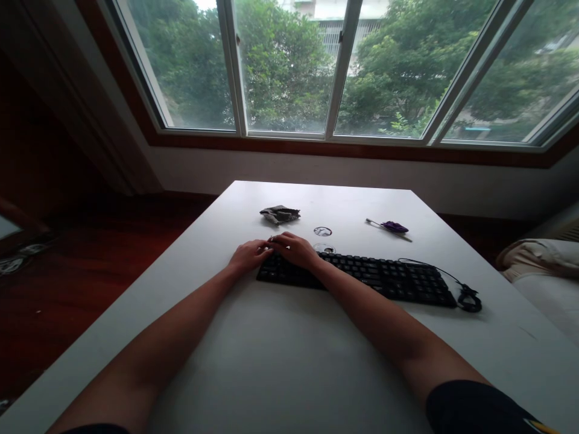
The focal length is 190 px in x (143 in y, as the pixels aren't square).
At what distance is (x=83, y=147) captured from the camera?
1586mm

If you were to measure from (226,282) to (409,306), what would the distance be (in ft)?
1.297

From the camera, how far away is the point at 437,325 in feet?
1.256

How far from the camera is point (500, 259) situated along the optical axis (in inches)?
53.71

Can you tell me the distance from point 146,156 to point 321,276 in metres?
2.330

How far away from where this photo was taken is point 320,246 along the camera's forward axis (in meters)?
0.570

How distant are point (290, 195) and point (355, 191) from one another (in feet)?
1.167

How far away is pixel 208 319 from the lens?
0.364m

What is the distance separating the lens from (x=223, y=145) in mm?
1879

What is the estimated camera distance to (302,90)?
5876 millimetres

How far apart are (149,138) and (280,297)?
84.28 inches

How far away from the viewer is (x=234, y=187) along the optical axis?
0.962 metres

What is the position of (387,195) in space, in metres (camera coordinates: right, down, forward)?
(0.481, -0.142, 0.933)

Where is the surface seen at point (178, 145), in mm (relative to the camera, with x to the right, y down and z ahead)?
(-1089, -924, 1805)

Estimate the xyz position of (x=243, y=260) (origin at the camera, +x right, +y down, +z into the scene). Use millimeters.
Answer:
(-109, 138, 445)

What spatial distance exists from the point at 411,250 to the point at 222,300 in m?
0.543

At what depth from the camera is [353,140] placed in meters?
1.510
